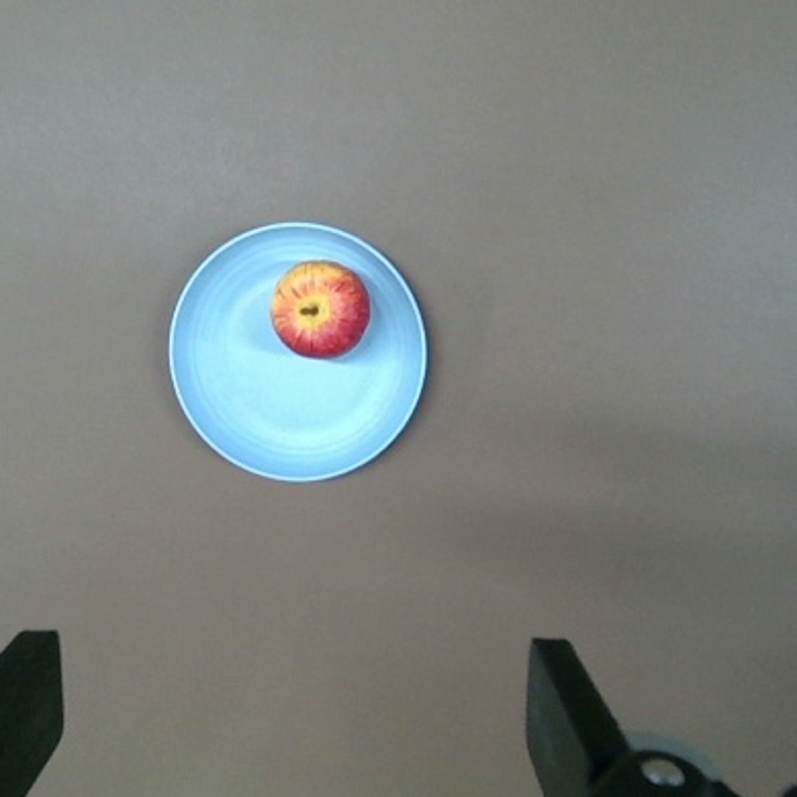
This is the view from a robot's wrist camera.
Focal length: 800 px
**how far in front of the tool tip is the apple @ (x=319, y=303), along the approach
(Unit: centimetres)**
41.0

**Are the gripper and the apple @ (x=319, y=303) aligned to within 5 cm?**
No

